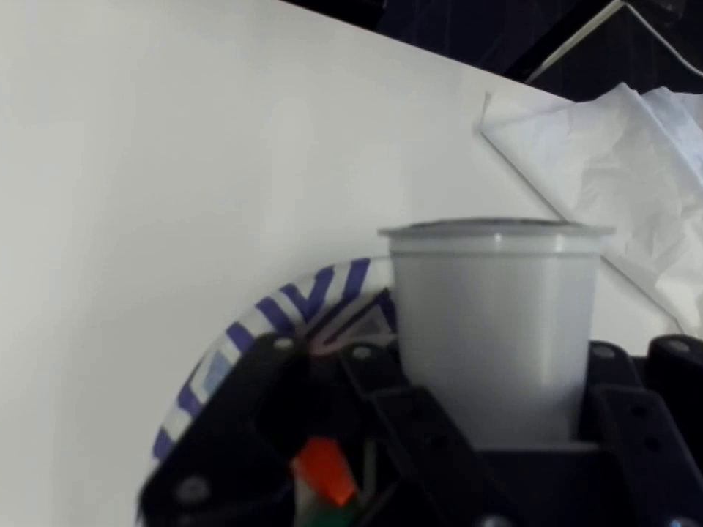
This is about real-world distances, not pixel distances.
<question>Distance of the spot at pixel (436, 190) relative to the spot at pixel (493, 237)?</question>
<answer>Looks like 4.5 inches.</answer>
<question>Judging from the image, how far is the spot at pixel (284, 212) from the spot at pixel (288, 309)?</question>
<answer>Looks like 1.6 inches.</answer>
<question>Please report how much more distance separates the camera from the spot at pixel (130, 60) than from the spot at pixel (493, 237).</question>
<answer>About 3.2 inches.</answer>
